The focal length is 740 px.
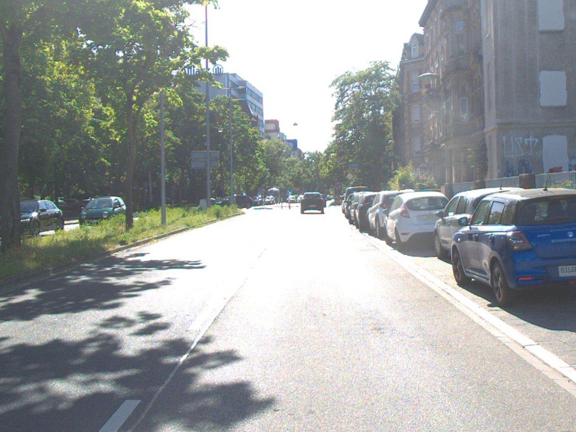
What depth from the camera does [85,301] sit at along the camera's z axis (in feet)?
34.5

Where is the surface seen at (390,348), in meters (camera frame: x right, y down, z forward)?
(1.02, 1.25, 7.34)

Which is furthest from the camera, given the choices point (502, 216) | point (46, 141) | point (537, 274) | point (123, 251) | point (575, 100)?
point (46, 141)

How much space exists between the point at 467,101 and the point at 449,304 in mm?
36156

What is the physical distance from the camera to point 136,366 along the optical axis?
261 inches

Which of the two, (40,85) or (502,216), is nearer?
(502,216)

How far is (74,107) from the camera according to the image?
5321 cm

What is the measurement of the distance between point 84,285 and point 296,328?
520cm

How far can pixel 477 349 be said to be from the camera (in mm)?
7207

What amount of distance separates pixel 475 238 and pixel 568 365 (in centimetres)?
480

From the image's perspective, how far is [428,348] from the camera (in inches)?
287

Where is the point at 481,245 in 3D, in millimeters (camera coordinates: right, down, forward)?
(2896, 423, 10978)

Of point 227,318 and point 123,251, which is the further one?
point 123,251

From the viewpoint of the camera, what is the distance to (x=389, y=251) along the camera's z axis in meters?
18.9

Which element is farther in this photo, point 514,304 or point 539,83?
point 539,83

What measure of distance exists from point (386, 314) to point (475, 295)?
86.1 inches

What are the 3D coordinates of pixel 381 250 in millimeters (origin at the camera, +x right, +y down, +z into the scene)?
(2437, 857, 19071)

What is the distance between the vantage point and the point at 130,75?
24.1m

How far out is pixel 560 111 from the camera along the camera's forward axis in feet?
121

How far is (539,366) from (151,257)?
12065 millimetres

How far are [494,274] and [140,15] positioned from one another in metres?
11.7

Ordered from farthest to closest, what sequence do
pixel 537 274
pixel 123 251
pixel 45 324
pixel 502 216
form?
pixel 123 251 → pixel 502 216 → pixel 537 274 → pixel 45 324

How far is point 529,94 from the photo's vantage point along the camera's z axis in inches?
1453
